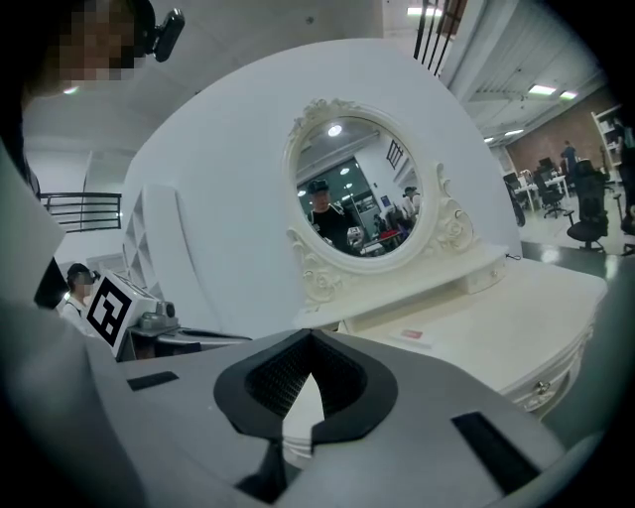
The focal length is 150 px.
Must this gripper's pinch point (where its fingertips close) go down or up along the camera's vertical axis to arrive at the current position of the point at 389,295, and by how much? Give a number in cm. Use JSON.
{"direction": "down", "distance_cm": 6.8}

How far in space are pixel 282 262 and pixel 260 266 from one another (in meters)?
0.119

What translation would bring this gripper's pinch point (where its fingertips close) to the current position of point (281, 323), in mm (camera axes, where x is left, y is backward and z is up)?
(166, -573, -282)

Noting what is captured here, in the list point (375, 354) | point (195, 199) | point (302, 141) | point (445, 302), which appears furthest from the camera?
point (195, 199)

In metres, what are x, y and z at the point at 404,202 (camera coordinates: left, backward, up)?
(-0.320, -0.486, 0.191)

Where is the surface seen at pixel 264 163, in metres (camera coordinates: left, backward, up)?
(0.240, -0.603, 0.421)

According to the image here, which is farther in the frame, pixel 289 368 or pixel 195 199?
pixel 195 199

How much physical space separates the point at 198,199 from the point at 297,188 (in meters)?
0.666

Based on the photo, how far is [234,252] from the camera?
27.66 inches

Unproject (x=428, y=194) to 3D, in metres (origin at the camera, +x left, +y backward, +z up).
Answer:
(-0.376, -0.418, 0.203)

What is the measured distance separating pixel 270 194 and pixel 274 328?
64.2 cm

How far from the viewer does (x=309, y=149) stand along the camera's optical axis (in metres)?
0.531

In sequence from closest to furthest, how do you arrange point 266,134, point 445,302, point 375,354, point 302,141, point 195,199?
point 375,354 → point 445,302 → point 302,141 → point 266,134 → point 195,199

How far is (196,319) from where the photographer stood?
695 millimetres

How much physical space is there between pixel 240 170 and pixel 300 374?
839 mm

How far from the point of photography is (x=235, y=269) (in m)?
0.712

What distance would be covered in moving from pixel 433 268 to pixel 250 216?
77.5 cm

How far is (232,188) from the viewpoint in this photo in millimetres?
667

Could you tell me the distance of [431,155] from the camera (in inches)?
14.89

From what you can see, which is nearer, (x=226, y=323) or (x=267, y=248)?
(x=267, y=248)

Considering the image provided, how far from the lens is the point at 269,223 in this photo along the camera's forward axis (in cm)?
63.4

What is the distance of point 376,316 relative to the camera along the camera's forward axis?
1.600 feet

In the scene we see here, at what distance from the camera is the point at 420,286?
1.223 feet

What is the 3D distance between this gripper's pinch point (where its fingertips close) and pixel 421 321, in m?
0.412

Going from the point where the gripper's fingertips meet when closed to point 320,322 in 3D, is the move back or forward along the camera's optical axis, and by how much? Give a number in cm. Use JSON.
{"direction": "forward", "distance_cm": 32.8}

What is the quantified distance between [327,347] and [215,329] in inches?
40.37
